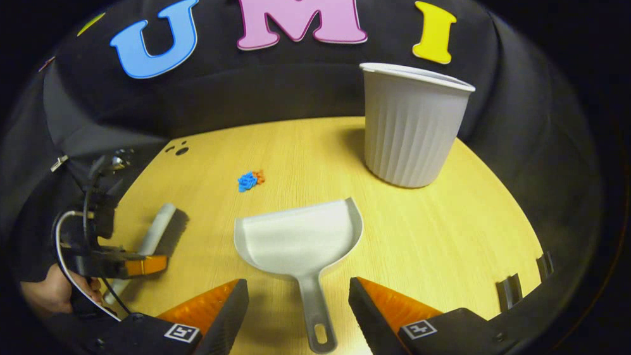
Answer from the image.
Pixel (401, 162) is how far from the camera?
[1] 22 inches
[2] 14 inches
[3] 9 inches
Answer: [2]
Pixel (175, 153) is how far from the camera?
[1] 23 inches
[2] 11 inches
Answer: [1]
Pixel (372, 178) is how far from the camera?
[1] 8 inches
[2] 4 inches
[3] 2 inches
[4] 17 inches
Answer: [4]
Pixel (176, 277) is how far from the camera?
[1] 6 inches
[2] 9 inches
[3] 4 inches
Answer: [2]
